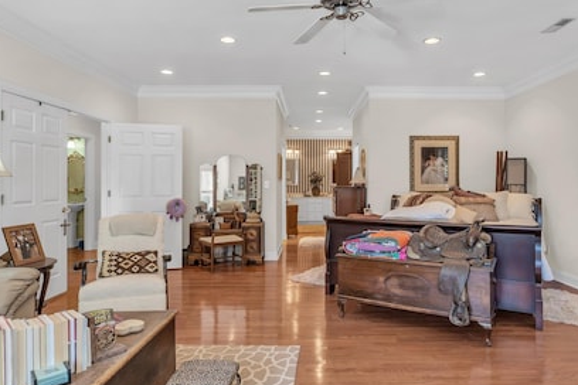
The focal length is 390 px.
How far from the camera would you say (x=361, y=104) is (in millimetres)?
7031

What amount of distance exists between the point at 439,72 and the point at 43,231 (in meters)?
5.30

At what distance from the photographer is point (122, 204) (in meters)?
5.95

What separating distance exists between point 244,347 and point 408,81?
4.51 metres

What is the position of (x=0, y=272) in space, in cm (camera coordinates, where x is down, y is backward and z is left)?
(53, -277, 193)

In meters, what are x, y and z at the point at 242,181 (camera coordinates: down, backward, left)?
(-0.18, -6.42, 0.72)

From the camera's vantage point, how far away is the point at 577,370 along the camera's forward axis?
268 cm

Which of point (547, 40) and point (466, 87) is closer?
point (547, 40)

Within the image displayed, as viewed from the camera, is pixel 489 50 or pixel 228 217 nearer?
pixel 489 50

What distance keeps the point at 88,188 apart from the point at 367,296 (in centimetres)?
627

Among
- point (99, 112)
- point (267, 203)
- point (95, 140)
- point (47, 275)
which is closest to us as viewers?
point (47, 275)

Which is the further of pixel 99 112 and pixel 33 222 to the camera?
pixel 99 112

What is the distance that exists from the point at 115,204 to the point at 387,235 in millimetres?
4114

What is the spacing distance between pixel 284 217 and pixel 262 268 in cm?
213

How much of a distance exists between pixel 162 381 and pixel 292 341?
124cm

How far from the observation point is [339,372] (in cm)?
274

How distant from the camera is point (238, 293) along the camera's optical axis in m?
4.72

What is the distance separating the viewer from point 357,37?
4.08m

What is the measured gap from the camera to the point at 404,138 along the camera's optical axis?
20.4 feet

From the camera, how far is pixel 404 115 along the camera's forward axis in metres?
6.23

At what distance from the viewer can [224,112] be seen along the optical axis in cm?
640

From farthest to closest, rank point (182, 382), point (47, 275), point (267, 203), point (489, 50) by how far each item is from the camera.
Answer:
point (267, 203) → point (489, 50) → point (47, 275) → point (182, 382)

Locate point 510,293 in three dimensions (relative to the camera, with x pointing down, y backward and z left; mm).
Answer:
(938, -3549, -2072)
